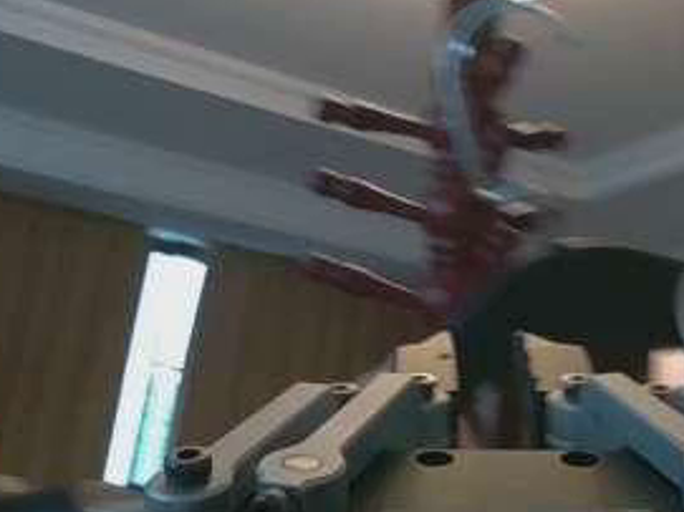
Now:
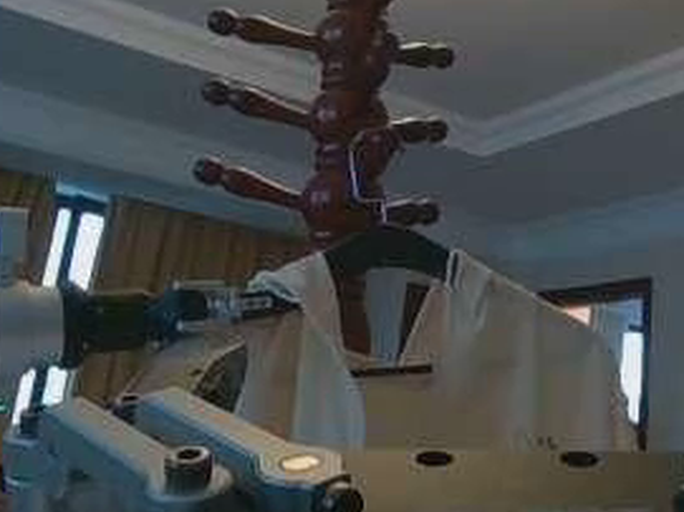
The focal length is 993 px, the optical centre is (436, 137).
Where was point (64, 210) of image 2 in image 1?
[159, 254]
